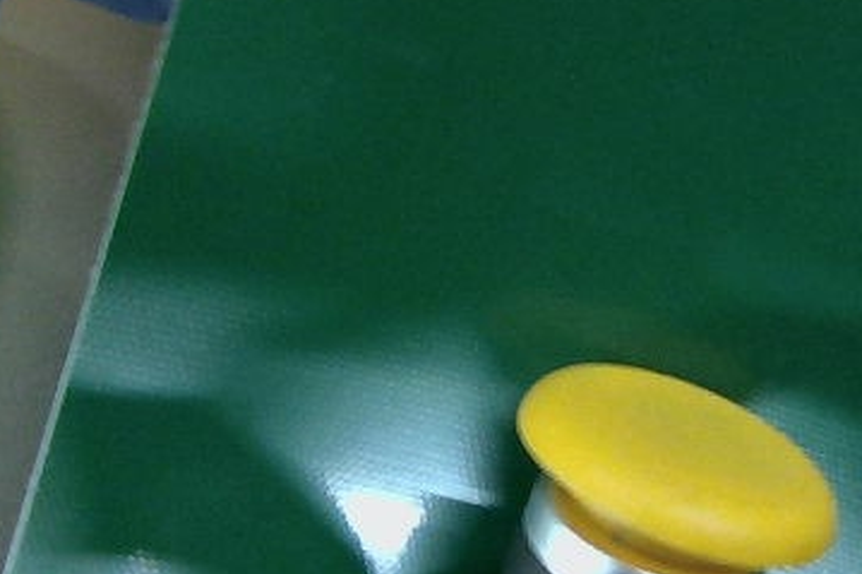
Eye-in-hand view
**In the real world, how wide is the half-hidden yellow button at [697, 481] (meters)?**
~0.037 m

**What is the distance between the camera and the half-hidden yellow button at [697, 481] (meters)?**
~0.119 m

